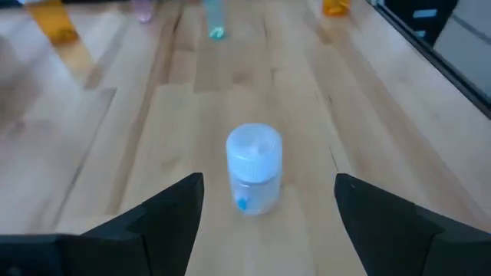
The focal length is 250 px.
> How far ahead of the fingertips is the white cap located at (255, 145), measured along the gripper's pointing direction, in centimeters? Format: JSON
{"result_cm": 3.2}
